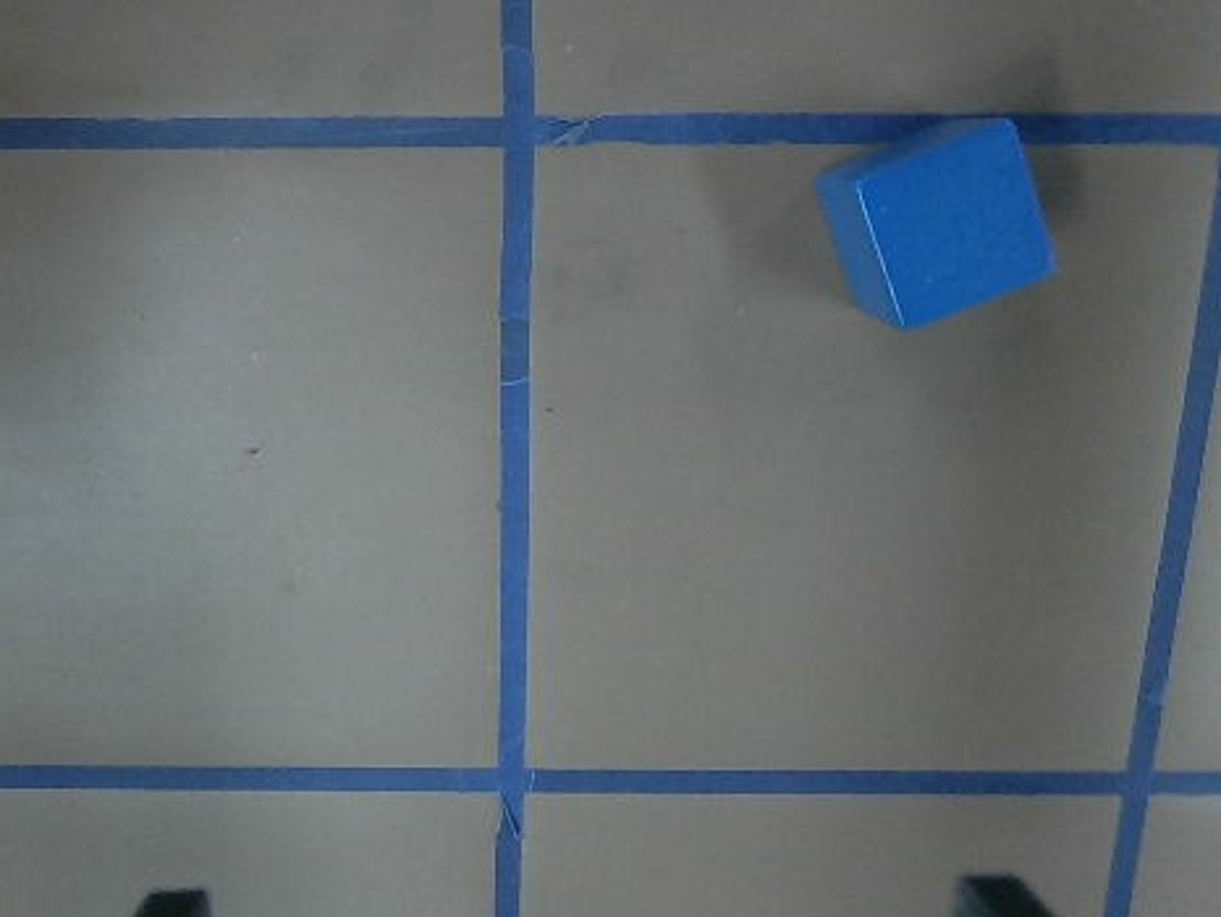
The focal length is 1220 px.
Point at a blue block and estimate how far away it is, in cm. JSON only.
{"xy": [936, 221], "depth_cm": 36.0}
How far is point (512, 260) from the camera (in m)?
0.417
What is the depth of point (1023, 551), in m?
0.442
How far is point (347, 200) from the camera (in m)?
0.412
